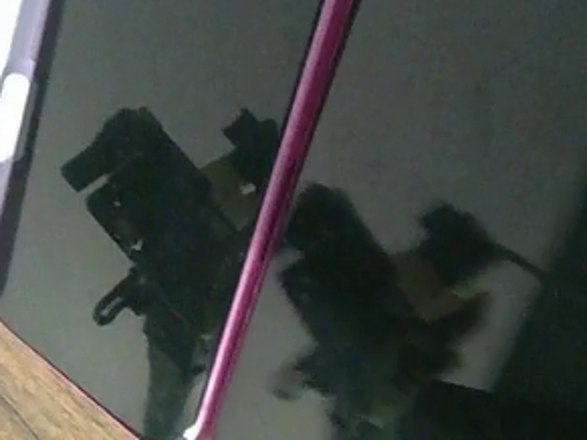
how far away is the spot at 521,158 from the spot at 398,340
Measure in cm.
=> My estimate is 3.1cm.
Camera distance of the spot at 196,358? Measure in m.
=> Somewhere near 0.138m.
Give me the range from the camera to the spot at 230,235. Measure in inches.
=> That's 5.2in.
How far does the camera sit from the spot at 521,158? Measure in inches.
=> Around 4.1in.
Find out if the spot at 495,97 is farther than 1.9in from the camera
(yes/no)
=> yes
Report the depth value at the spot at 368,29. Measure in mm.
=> Close to 117mm.
